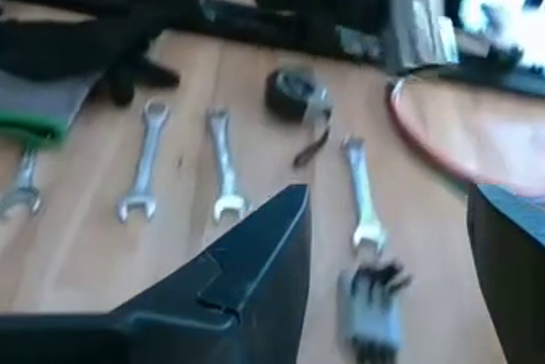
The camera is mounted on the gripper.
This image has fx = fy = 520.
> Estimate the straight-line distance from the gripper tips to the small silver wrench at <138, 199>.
343 millimeters
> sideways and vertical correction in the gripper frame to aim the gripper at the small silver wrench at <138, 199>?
left: 171 millimeters; down: 146 millimeters
